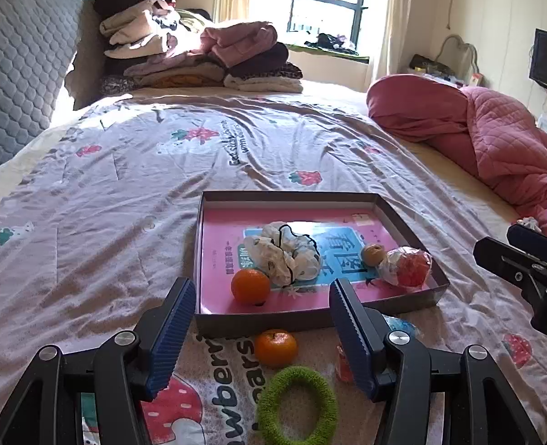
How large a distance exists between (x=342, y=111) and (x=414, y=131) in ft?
0.92

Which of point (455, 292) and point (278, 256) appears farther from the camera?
point (455, 292)

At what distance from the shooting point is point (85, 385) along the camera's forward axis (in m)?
0.06

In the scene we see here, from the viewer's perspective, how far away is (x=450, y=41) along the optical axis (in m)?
2.30

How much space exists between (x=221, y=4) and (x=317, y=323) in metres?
2.74

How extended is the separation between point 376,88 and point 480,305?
2.897ft

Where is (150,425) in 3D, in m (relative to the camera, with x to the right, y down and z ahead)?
(-0.097, 0.165, 0.166)

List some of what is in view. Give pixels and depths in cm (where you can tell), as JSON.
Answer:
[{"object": "clear-wrapped red sweet", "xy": [408, 265]}, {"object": "green fuzzy hair ring", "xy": [298, 411]}, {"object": "walnut-like nut", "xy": [373, 254], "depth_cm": 34.5}, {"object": "white patterned scrunchie", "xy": [288, 258], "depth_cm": 29.0}, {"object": "strawberry-print bedspread", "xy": [88, 190], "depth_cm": 41.1}]

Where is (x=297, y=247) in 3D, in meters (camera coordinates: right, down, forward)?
(0.029, 0.030, 0.341)

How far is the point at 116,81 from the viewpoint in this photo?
1.03 m

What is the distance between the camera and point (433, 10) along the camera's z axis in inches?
86.78

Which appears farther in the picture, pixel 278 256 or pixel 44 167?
pixel 44 167

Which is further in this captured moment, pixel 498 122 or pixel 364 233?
pixel 498 122

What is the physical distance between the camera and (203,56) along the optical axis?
114.2 cm

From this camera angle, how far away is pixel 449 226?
1.532 ft

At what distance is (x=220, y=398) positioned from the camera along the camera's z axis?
20.0 centimetres

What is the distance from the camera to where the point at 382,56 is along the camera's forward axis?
2.45 meters

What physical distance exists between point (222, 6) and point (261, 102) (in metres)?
1.94
